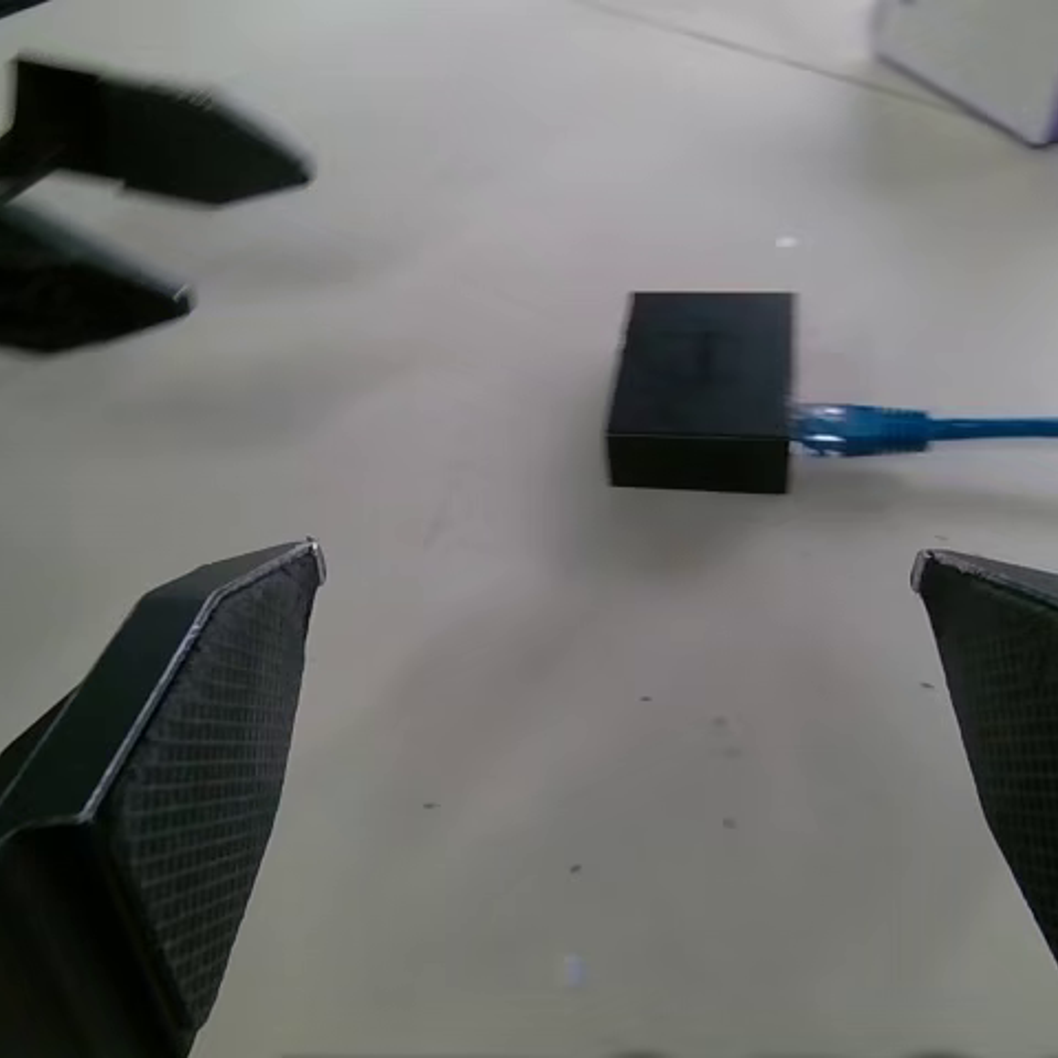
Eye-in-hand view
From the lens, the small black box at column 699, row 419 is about 18.7 centimeters away.
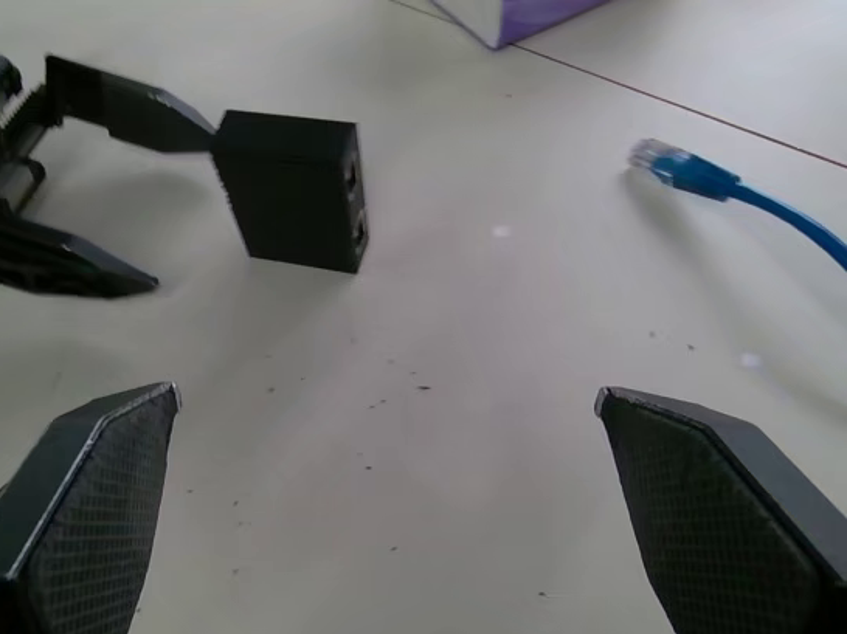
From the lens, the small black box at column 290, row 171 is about 19.6 centimeters away.
